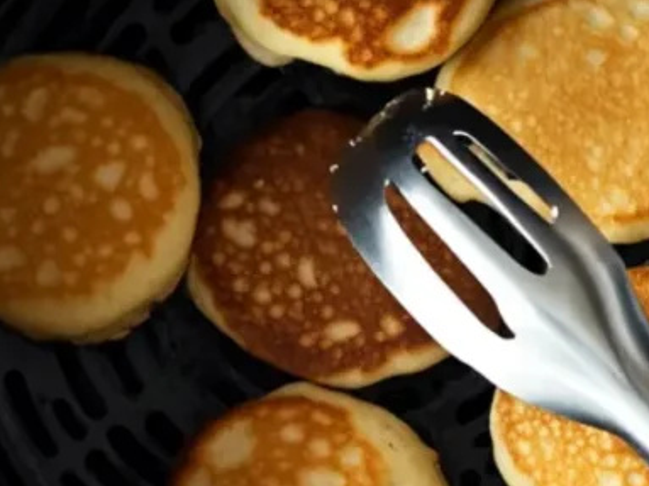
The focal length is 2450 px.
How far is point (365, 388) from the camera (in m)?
0.546
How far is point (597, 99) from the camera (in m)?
0.540
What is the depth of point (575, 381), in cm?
45.5
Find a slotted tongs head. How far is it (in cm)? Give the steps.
Location: (532, 292)
Opposite edges: (368, 126), (629, 393)
Span in pixels = √((629 - 368)² + (393 - 126)²) = 373 px
Actual span ≈ 7.1 cm
Distance = focal length · actual span / span in pixels = 2450 · 7.1 / 373 = 46.6 cm
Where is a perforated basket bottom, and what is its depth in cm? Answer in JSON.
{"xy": [192, 368], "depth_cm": 54.2}
